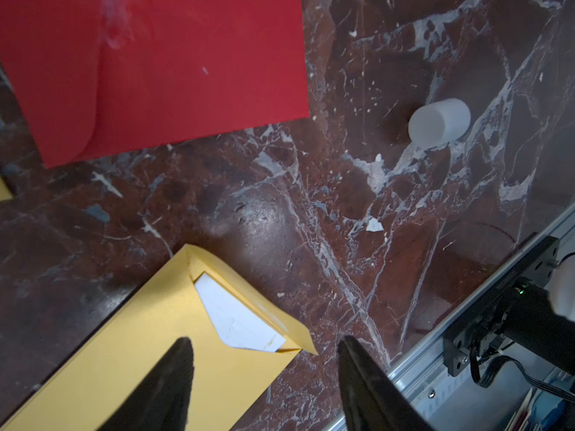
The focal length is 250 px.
- Is it false that the yellow paper envelope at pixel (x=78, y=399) sits left of the photo's centre?
- no
- A curtain drawn sideways across the camera's view hides the yellow paper envelope sooner than the white cap at pixel (x=439, y=123). Was it drawn from the left or right?
- left
- Were the white cap at pixel (x=439, y=123) exchanged with an item placed at the very middle of the picture, in which direction, right or left, would the white cap at pixel (x=439, y=123) be carried?
- left
